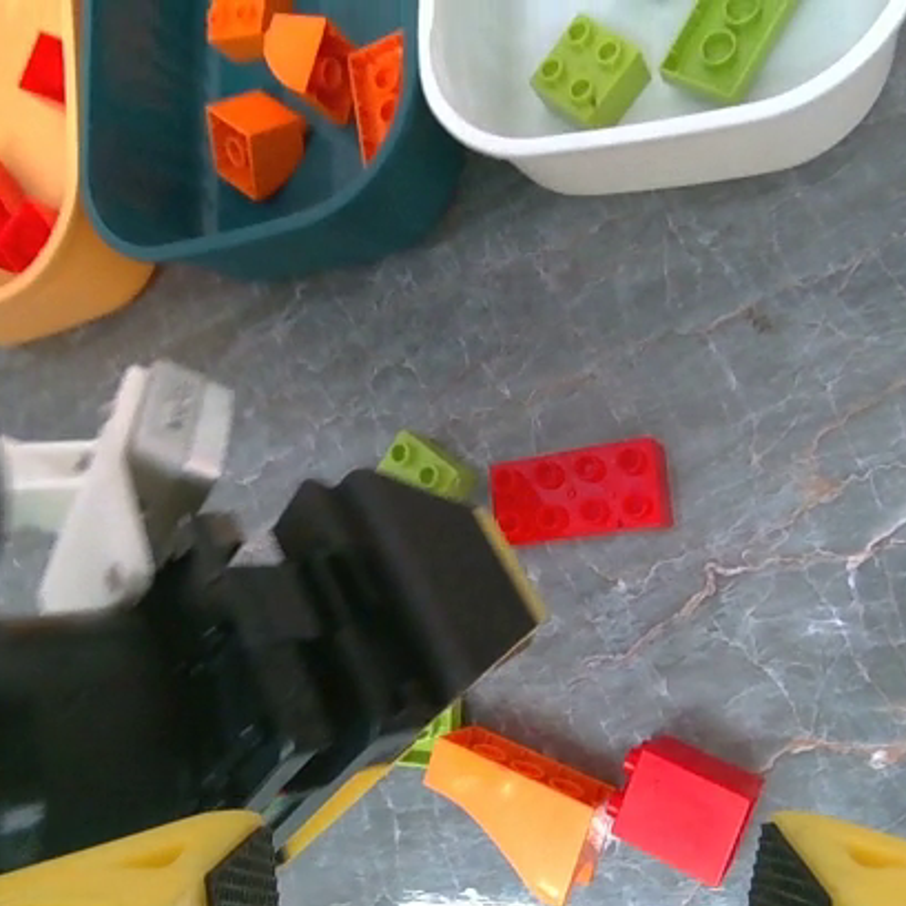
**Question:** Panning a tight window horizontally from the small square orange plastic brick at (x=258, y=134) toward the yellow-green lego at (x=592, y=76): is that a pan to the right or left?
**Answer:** Right

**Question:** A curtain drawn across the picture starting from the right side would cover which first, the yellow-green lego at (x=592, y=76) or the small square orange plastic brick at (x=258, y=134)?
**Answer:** The yellow-green lego

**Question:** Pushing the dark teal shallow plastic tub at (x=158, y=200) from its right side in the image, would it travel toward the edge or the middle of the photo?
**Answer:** The edge

